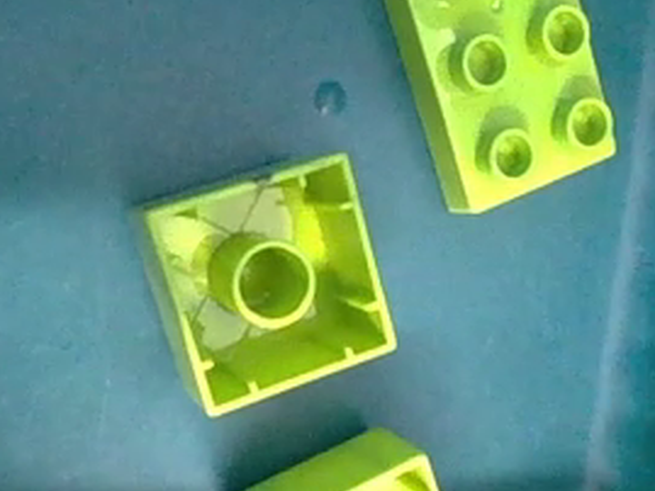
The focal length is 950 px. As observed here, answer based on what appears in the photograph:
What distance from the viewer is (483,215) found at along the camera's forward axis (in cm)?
17.8

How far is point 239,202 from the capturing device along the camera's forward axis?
14.2cm

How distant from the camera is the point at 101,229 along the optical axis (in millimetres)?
155

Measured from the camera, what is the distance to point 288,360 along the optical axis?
147mm

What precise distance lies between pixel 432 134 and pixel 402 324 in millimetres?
34

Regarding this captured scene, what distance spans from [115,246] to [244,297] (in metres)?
0.026

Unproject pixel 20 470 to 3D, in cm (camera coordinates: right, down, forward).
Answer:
(-5.0, 3.7, 15.2)

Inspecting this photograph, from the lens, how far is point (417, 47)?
164 millimetres

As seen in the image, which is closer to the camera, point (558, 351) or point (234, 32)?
point (234, 32)

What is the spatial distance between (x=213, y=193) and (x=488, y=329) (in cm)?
6.7

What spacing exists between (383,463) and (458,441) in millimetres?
28

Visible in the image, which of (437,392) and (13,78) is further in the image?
(437,392)

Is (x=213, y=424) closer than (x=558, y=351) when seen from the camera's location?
Yes

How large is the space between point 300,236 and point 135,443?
0.046 metres

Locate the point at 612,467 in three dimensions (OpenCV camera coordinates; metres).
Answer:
(0.058, 0.045, 0.188)

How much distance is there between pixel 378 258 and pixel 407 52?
0.118ft

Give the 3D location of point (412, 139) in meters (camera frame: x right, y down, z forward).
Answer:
(0.015, -0.018, 0.173)

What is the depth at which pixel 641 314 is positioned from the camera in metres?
0.187

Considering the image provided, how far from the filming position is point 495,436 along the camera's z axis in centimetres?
18.2

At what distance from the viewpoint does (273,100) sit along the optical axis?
16.4 centimetres

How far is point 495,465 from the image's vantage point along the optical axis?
182 mm
